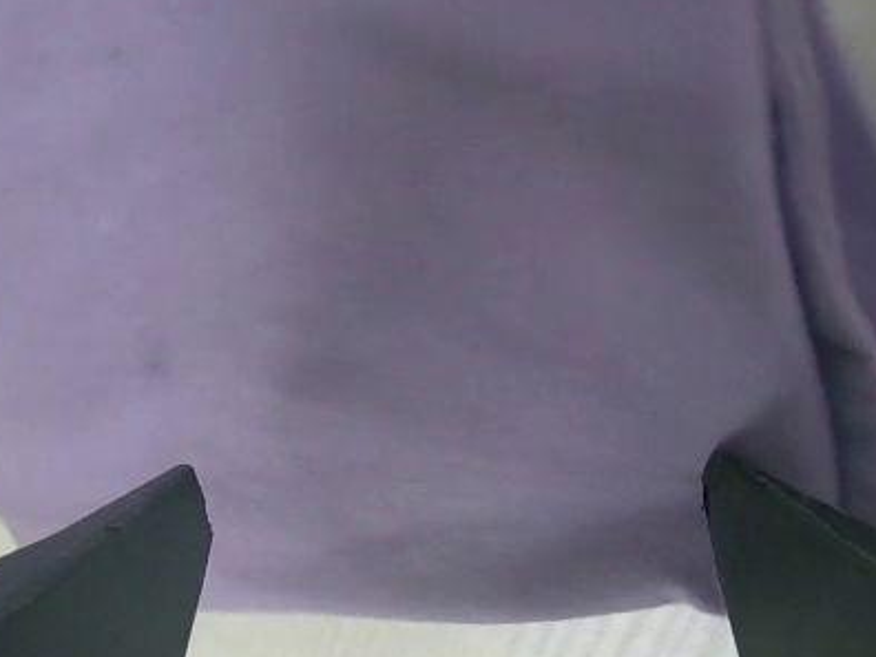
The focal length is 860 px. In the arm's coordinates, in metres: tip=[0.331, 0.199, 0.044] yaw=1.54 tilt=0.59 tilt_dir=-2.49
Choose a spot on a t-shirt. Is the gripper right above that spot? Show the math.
T-shirt: at (425, 186)
Where the gripper would land: (527, 391)
Offset right in the picture ≈ -0.023 m
Offset up in the picture ≈ 0.040 m
Picture right, in the arm's axes = (cos(yaw), sin(yaw)) = (cos(1.54), sin(1.54)) = (0.031, 1.000)
Picture up, in the arm's axes = (-sin(yaw), cos(yaw)) = (-1.000, 0.031)
Move = offset right · picture right + offset up · picture up = -0.023 · (0.031, 1.000) + 0.040 · (-1.000, 0.031) = (-0.041, -0.022) m
Target = tip + move = (0.331, 0.199) + (-0.041, -0.022) = (0.290, 0.177) m
Length of the move = √((-0.041)² + (-0.022)²) = 0.047 m
Lined up (within 0.02 m)? 0.047 ≥ 0.02, so no
